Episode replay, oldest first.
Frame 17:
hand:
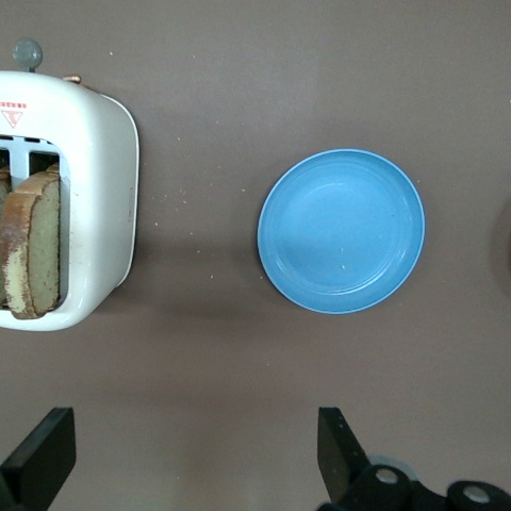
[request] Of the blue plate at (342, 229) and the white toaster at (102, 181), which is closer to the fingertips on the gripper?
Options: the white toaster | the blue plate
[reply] the white toaster
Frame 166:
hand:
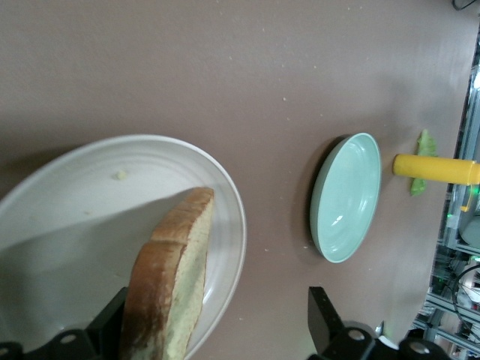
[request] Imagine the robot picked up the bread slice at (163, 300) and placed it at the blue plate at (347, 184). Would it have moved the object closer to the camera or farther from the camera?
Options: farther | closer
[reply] farther
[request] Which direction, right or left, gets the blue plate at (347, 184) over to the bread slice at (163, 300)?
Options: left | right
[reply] left
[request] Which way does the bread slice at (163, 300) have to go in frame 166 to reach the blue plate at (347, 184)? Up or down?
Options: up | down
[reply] up
